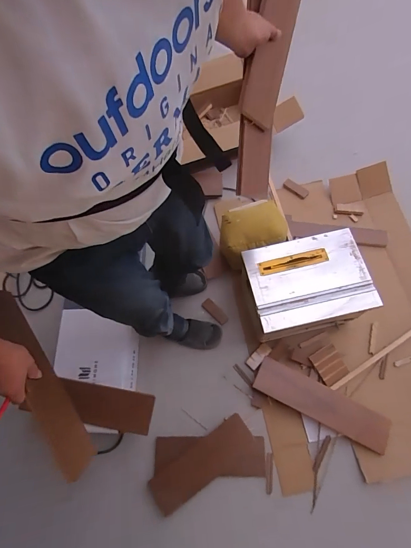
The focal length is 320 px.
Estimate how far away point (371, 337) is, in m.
1.264
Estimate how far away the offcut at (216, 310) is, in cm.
136.1
